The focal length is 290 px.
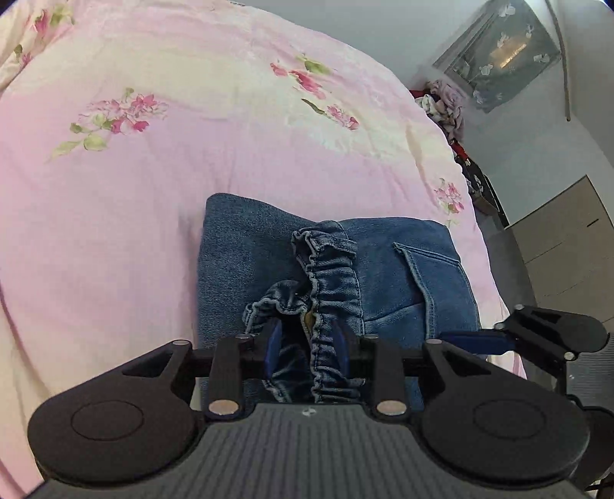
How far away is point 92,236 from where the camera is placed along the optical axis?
7.64 inches

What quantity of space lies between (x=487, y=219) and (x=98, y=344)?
9.742 feet

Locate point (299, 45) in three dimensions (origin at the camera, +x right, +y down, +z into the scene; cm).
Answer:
(-1.9, -48.2, 51.8)

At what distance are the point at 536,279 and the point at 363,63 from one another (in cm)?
273.2

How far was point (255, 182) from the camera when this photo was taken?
0.304 metres

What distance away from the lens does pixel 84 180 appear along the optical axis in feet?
0.670

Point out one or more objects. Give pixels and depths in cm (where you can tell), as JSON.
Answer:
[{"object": "pink floral quilt", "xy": [153, 172], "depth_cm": 24.8}, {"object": "cabinet", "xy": [568, 245]}, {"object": "folded jeans", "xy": [237, 260], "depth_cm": 23.0}]

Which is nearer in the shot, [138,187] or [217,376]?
[217,376]

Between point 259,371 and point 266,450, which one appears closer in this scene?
point 266,450

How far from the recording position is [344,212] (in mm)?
354

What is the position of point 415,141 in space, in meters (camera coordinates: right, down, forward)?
(0.232, -0.254, 0.552)

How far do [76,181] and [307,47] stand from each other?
22.70 inches

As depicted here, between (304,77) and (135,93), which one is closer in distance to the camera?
(135,93)

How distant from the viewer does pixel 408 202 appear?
17.36 inches

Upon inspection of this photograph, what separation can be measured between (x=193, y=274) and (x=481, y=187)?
282.8 centimetres

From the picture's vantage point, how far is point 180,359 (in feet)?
0.266

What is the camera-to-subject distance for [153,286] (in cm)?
21.0

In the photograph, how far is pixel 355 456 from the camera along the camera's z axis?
0.046 metres
